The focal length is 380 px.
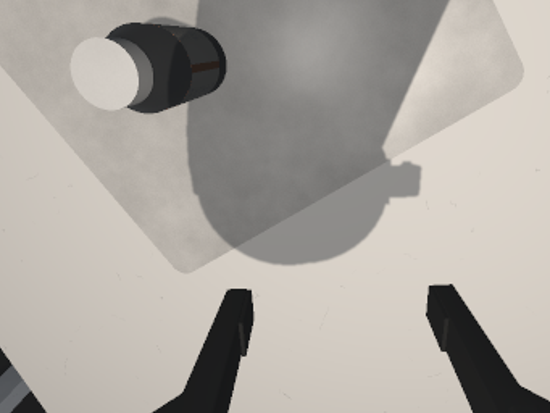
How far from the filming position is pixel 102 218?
0.324 meters

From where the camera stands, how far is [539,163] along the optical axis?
240 millimetres

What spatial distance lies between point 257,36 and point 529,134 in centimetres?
19.2

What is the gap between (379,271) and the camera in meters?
0.297

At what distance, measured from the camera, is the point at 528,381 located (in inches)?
12.36

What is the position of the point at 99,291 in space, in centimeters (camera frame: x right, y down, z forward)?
(-15.1, 7.3, 35.6)

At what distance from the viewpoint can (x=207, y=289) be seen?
0.335 metres

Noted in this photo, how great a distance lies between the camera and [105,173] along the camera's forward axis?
1.003 ft

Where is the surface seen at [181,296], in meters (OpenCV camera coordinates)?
(-0.078, 0.076, 0.342)

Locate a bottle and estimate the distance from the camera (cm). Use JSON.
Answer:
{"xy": [147, 66], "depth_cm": 17.2}

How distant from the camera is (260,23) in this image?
9.41 inches

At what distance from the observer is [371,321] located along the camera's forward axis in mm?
318
